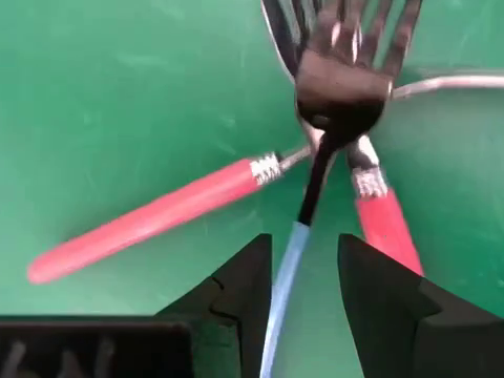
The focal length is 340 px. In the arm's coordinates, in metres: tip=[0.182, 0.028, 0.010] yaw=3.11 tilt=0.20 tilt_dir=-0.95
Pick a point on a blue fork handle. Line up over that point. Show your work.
Blue fork handle: at (286, 275)
Going straight down, the gripper lands at: (309, 232)
Error right in the image: about -0.007 m
Error up in the image: about -0.017 m
Image right, in the arm's axes = (cos(yaw), sin(yaw)) = (cos(3.11), sin(3.11)) = (-1.000, 0.032)
Image up, in the arm's axes = (-sin(yaw), cos(yaw)) = (-0.032, -1.000)
Move = error right * image right + error up * image up = -0.007 * (-1.000, 0.032) + (-0.017) * (-0.032, -1.000) = (0.008, 0.017) m
New position = tip + move = (0.182, 0.028) + (0.008, 0.017) = (0.190, 0.045) m
Distance to move = sqrt(0.008^2 + 0.017^2) = 0.019 m
Lined up to begin with (within 0.02 m)? 0.019 < 0.02, so yes
